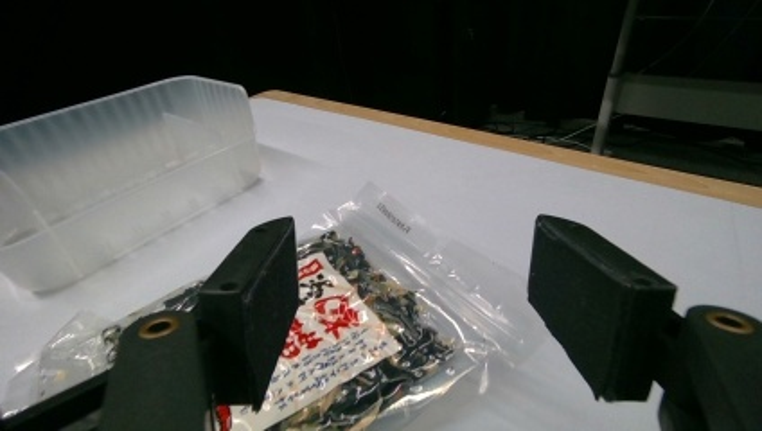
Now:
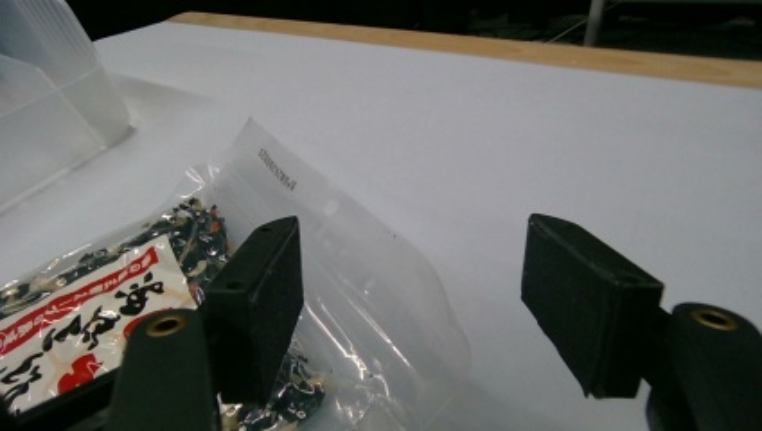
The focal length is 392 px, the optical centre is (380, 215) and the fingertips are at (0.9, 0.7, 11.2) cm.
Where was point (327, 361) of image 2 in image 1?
[454, 333]
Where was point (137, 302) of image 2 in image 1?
[317, 290]
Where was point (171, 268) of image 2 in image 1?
[334, 273]
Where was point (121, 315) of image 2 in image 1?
[307, 297]
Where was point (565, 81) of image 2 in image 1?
[590, 179]
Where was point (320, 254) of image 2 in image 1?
[436, 274]
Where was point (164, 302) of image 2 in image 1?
[336, 292]
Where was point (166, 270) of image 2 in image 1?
[331, 273]
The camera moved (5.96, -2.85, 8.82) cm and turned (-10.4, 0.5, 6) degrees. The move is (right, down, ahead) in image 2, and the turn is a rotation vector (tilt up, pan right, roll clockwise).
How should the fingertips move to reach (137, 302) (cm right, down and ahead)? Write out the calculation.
Same point in image 1: (317, 290)
Lens distortion: small
With the camera's turn undone = (317, 290) rotated by (10.4, -0.5, -6) degrees = (319, 224)
Parallax in x = 319 − 137 = 182 px
Pixels from centre = 319 − 380 = -61 px
Depth = (focal length × move right − pixels from centre × move ahead) ÷ parallax = (392 × 5.96 − (-61) × 8.82) ÷ 182 = (2336.32 − (-538.02)) ÷ 182 = 2874.34 ÷ 182 = 15.8 cm
Right of the camera = (x − centre x) × depth ÷ focal length = (137 − 380) × 15.8 ÷ 392 = -9.8 cm
Down from the camera = (y − centre y) × depth ÷ focal length = (302 − 215) × 15.8 ÷ 392 = 3.5 cm
From the fingertips = (right, down, depth) − fingertips = (-9.8, 3.5, 15.8) − (0.9, 0.7, 11.2) = (-10.7, 2.8, 4.6) cm
Between the fingers? no
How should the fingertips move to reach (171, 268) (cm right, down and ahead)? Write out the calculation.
Same point in image 1: (334, 273)
Lens distortion: small
With the camera's turn undone = (334, 273) rotated by (10.4, -0.5, -6) degrees = (334, 206)
Parallax in x = 334 − 171 = 163 px
Pixels from centre = 334 − 380 = -46 px
Depth = (focal length × move right − pixels from centre × move ahead) ÷ parallax = (392 × 5.96 − (-46) × 8.82) ÷ 163 = (2336.32 − (-405.72)) ÷ 163 = 2742.04 ÷ 163 = 16.8 cm
Right of the camera = (x − centre x) × depth ÷ focal length = (171 − 380) × 16.8 ÷ 392 = -9.0 cm
Down from the camera = (y − centre y) × depth ÷ focal length = (268 − 215) × 16.8 ÷ 392 = 2.3 cm
From the fingertips = (right, down, depth) − fingertips = (-9.0, 2.3, 16.8) − (0.9, 0.7, 11.2) = (-9.9, 1.6, 5.6) cm
Between the fingers? no
